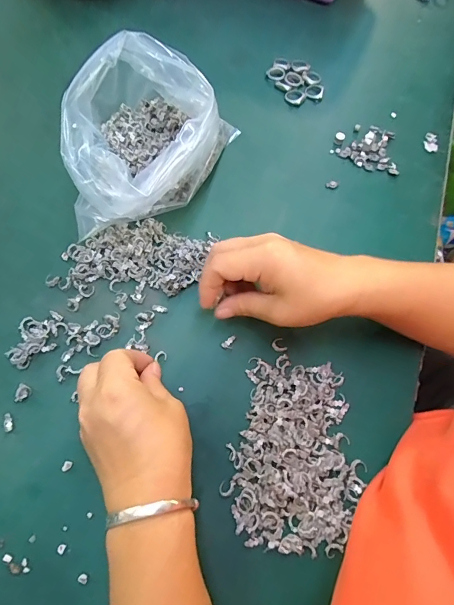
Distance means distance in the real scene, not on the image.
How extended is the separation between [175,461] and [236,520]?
0.089 m

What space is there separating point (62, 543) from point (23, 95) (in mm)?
463

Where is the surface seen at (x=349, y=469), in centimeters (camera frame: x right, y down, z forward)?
(9.5, 13.0, 29.2)

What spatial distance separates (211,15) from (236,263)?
44.3 cm

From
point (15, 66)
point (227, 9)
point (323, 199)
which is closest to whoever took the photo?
point (323, 199)

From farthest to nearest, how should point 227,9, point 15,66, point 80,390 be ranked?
point 227,9 > point 15,66 > point 80,390

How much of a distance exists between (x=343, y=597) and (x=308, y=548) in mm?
69

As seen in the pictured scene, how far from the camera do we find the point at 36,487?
0.914 ft

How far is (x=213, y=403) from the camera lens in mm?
311

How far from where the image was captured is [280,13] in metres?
0.501

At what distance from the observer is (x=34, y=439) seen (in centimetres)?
29.1

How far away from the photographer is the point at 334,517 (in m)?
0.274

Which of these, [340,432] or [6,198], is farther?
[6,198]

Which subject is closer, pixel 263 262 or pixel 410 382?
pixel 263 262

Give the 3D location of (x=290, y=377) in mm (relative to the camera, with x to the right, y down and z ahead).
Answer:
(53, 63, 316)

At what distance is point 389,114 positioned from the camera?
444mm

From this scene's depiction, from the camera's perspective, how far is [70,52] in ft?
1.523

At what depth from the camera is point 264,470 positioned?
0.284 m

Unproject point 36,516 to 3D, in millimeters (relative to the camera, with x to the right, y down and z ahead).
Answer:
(-138, 155, 272)

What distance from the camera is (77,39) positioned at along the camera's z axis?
0.474 meters

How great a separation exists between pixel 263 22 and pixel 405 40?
189 millimetres

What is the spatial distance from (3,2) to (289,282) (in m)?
0.555

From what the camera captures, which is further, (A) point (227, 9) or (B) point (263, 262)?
(A) point (227, 9)
